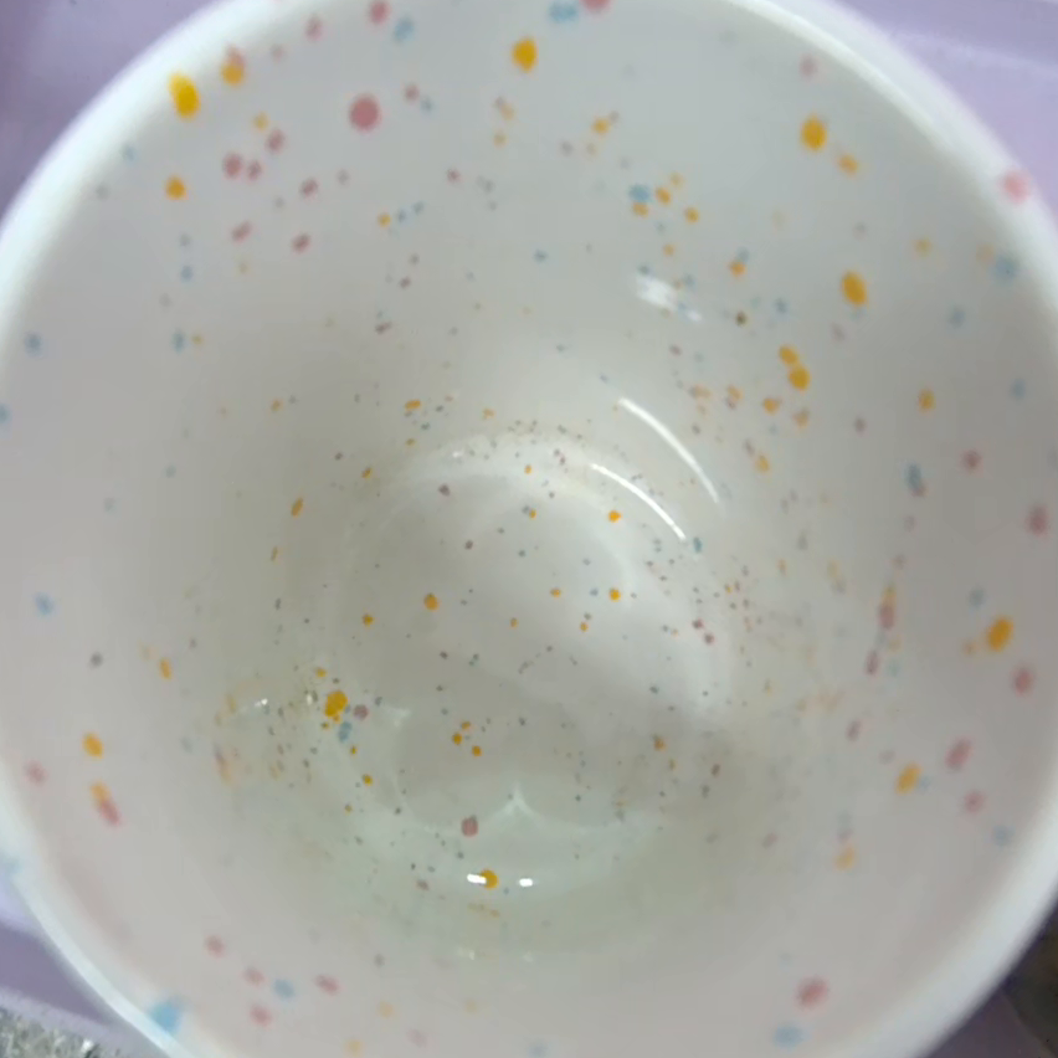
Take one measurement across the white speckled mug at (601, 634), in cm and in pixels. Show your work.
True size ~ 8.9 cm
Edge pixels: (119, 72), (946, 1036)
Size in the image = sqrt((946 - 119)**2 + (1036 - 72)**2) = 1270 px
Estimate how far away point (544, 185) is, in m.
0.09
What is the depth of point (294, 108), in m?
0.07
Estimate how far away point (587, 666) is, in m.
0.13
